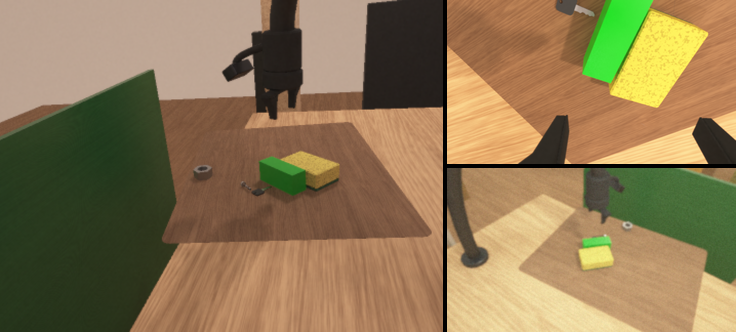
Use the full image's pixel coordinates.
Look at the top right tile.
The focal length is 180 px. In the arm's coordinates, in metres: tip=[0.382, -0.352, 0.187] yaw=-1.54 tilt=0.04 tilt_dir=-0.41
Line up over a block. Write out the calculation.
Block: at (613, 37)
Where the gripper would land: (612, 47)
Offset right in the image ≈ 0.000 m
Offset up in the image ≈ 0.011 m
Image right, in the arm's axes = (cos(yaw), sin(yaw)) = (cos(-1.54), sin(-1.54)) = (0.031, -1.000)
Image up, in the arm's axes = (-sin(yaw), cos(yaw)) = (1.000, 0.031)
Move = offset right * image right + offset up * image up = 0.000 * (0.031, -1.000) + 0.011 * (1.000, 0.031) = (0.011, 0.000) m
New position = tip + move = (0.382, -0.352) + (0.011, 0.000) = (0.393, -0.352) m
Distance to move = sqrt(0.011^2 + 0.000^2) = 0.011 m
Lined up before the move (within 0.02 m)? 0.011 < 0.02, so yes
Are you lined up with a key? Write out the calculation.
Key: at (571, 7)
Where the gripper would land: (612, 47)
Offset right in the image ≈ -0.047 m
Offset up in the image ≈ 0.033 m
Image right, in the arm's axes = (cos(yaw), sin(yaw)) = (cos(-1.54), sin(-1.54)) = (0.031, -1.000)
Image up, in the arm's axes = (-sin(yaw), cos(yaw)) = (1.000, 0.031)
Move = offset right * image right + offset up * image up = -0.047 * (0.031, -1.000) + 0.033 * (1.000, 0.031) = (0.032, 0.048) m
New position = tip + move = (0.382, -0.352) + (0.032, 0.048) = (0.414, -0.304) m
Distance to move = sqrt(0.032^2 + 0.048^2) = 0.058 m
Lined up (within 0.02 m)? 0.058 >= 0.02, so no
